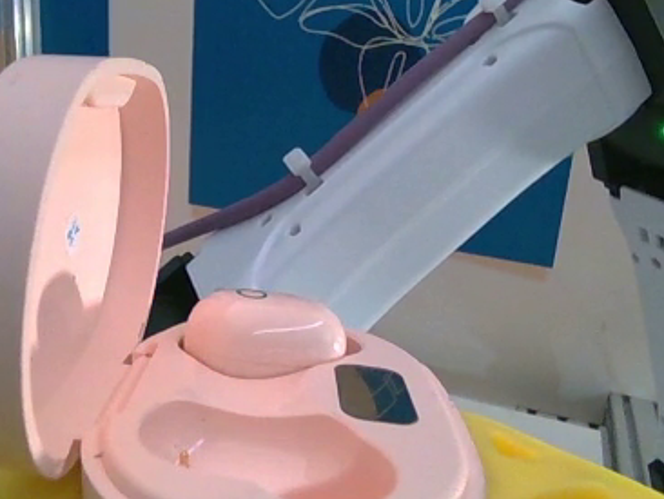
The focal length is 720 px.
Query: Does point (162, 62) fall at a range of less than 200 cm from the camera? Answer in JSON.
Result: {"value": true}
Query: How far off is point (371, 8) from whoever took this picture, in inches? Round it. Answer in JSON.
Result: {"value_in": 28}
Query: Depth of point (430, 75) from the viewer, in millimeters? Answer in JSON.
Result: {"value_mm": 274}
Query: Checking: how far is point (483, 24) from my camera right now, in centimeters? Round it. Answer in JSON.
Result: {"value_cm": 27}
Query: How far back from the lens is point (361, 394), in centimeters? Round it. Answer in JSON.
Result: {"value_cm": 8}
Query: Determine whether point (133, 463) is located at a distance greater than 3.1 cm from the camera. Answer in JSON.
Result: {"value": true}
